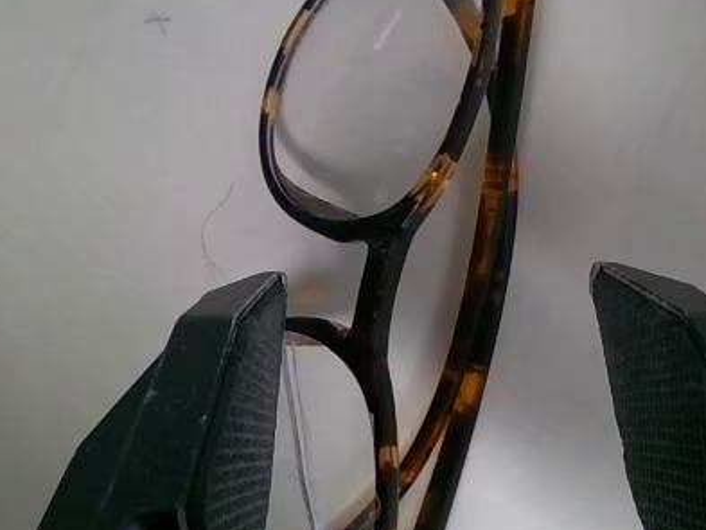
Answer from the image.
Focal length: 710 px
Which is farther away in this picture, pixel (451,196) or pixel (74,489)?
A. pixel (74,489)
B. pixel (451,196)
B
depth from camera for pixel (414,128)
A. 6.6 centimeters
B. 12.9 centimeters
B
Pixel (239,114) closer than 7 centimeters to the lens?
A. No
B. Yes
A
